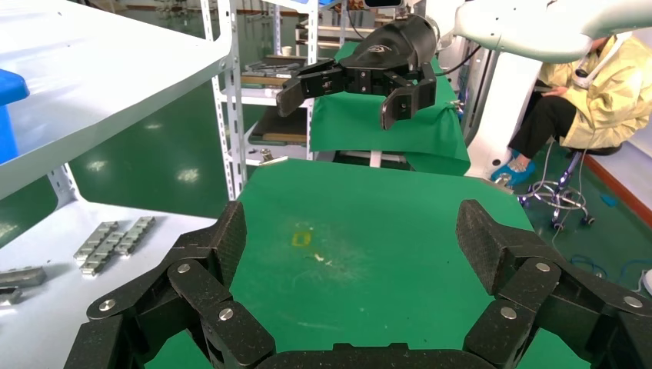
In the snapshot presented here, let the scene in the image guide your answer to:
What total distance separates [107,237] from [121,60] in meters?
0.43

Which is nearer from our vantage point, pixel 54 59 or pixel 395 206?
pixel 54 59

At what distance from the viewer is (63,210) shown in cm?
80.6

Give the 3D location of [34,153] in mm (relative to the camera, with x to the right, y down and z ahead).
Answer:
(-228, -28, 258)

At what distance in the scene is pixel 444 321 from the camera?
1.606 feet

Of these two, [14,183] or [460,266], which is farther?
[460,266]

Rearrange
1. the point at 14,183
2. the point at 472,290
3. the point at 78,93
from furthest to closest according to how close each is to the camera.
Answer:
the point at 472,290
the point at 78,93
the point at 14,183

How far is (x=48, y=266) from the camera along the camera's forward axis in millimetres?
653

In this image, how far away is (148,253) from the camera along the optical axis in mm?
711

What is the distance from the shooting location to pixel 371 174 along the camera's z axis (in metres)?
0.82

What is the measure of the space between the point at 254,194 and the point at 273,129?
4.312ft

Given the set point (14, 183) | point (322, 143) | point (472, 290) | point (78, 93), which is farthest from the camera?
point (322, 143)

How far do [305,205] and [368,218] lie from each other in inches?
5.22

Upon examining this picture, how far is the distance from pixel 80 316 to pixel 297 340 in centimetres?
40.1

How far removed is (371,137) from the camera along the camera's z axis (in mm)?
1515

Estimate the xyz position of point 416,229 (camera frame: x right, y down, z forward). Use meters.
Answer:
(0.176, 0.081, 0.659)

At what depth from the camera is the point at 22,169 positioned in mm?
254

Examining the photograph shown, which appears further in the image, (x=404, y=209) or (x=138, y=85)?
(x=404, y=209)

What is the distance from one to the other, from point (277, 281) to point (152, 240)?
379mm

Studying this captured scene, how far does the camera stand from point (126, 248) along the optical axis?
27.55 inches

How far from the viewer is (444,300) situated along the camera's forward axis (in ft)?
1.70

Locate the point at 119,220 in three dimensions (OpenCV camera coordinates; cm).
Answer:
(-49.1, 7.5, 78.7)

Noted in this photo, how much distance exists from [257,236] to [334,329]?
228 mm
